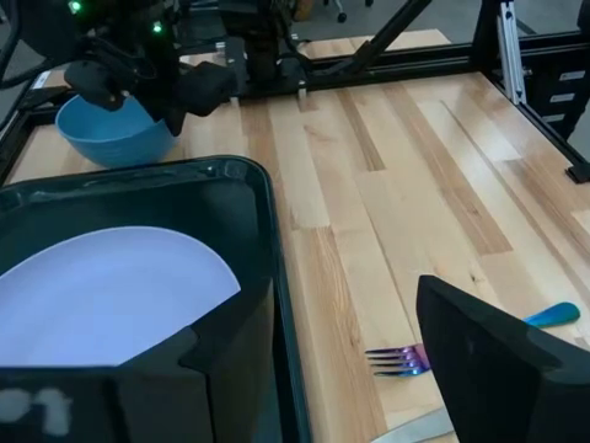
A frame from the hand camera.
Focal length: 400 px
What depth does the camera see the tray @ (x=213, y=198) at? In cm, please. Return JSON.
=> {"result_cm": 47.8}
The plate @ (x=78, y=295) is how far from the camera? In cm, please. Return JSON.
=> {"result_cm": 38.1}
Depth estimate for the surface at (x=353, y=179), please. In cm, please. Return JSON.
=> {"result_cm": 48.9}
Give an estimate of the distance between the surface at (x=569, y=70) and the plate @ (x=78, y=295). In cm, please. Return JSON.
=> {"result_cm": 81.0}
